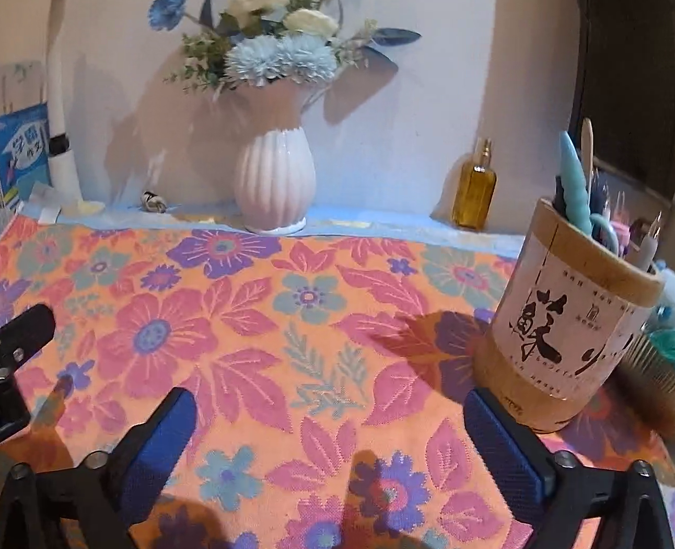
Question: Tell me which of the point at [139, 364] and the point at [80, 195] sits nearer to the lens.
Answer: point at [139, 364]

Question: Where along the depth axis is the point at [65, 241], counting from the camera? (Unit: mm) Digits only.
Answer: 295

Question: Quick one: depth of the point at [71, 297]? (Unit: mm) Digits only.
Answer: 223

Question: Measure how much further back the point at [162, 56] is relative to the point at [515, 274]. (Unit: mm) Digits only.
Answer: 155

Question: Estimate the camera's range to the point at [247, 310]. (Unit: mm) Digits only.
Answer: 238

Question: What distance is there between the point at [139, 364] and the point at [247, 310]? (Unit: mm) Digits only.
Answer: 92

